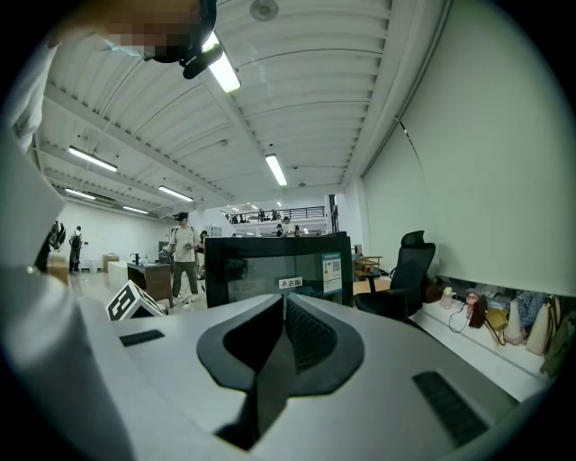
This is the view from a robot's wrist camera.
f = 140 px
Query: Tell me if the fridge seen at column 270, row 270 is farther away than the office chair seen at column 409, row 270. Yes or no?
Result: No.
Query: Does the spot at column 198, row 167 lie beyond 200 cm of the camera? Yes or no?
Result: Yes.
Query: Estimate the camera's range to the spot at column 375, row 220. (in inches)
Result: Around 96.1 in.
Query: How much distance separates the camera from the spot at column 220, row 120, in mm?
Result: Around 1581 mm.
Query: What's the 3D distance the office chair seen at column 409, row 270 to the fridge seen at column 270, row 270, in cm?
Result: Around 150.6 cm.
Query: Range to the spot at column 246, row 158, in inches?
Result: Around 100.4 in.
